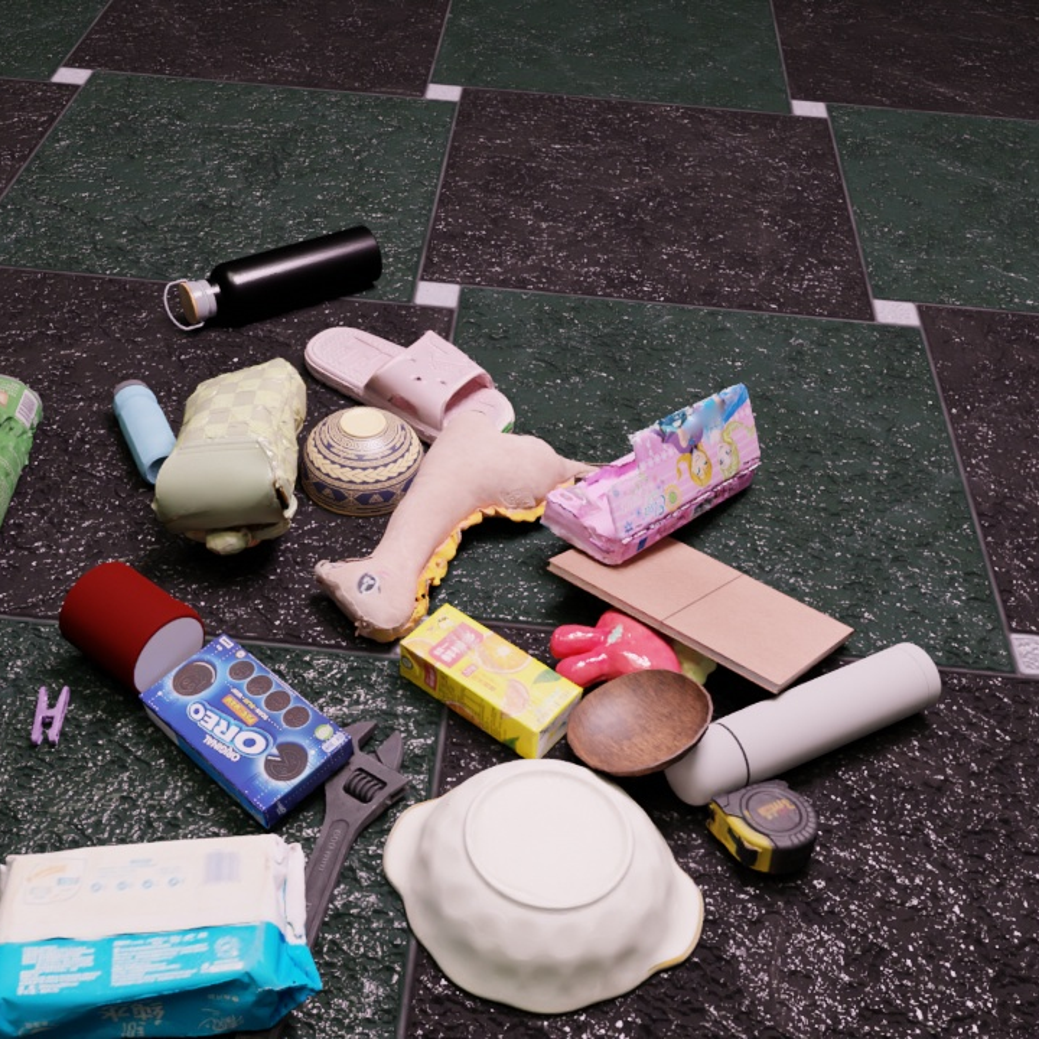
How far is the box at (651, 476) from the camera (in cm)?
113.0
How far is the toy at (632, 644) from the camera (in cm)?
102.3
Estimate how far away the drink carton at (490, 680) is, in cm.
99.9
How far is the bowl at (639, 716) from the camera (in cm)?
93.8
